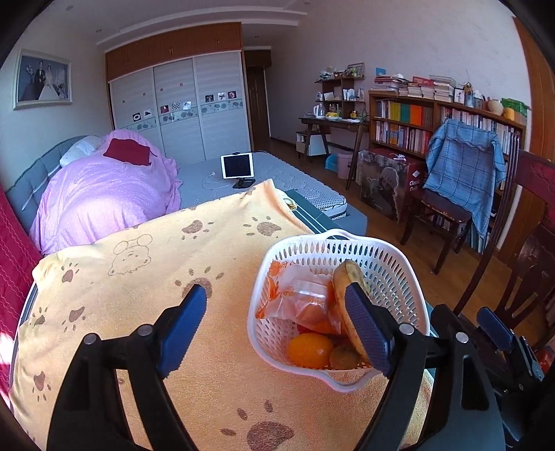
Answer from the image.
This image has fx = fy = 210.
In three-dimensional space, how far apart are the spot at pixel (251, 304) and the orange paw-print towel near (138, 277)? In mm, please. Around 238 mm.
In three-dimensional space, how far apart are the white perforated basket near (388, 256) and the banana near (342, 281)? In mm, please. Around 94 mm.
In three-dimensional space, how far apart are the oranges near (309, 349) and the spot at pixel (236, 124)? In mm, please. Around 3808 mm.
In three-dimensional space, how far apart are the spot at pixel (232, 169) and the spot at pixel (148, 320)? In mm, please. Around 1332 mm.
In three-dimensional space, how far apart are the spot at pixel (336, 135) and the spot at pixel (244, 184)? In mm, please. Around 2091 mm.
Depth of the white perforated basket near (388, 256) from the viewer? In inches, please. I'd estimate 9.2 in.
